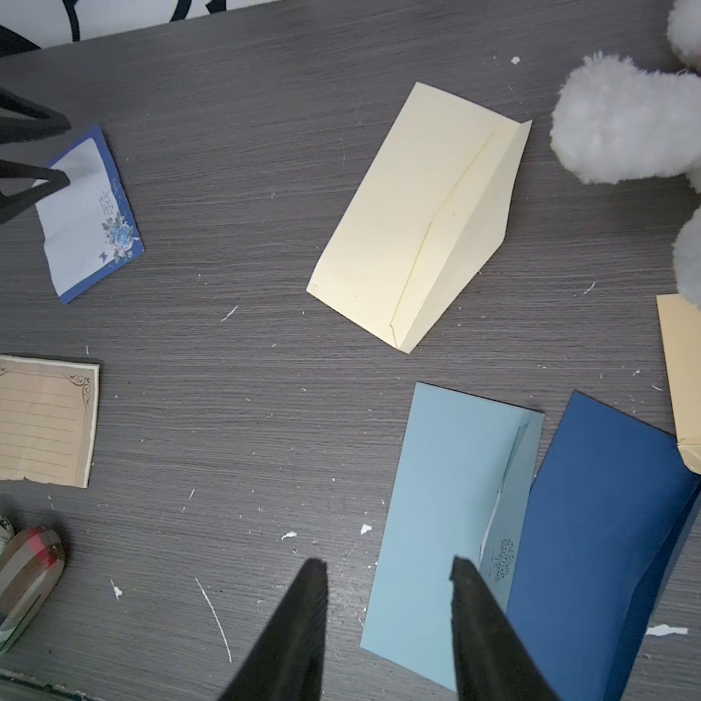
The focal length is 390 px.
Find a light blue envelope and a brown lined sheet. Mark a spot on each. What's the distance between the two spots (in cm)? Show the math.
Light blue envelope: pixel (450, 485), depth: about 33.2 cm
Brown lined sheet: pixel (32, 418), depth: about 45.0 cm
Difference across the image: about 46.4 cm
Depth difference = 45.0 - 33.2 = 11.8 cm
Straight-line distance = sqrt(difference across the image^2 + depth difference^2) = sqrt(46.4^2 + 11.8^2) = 47.9 cm
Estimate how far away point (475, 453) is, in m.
0.329
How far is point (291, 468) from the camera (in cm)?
37.1
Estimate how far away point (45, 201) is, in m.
0.478
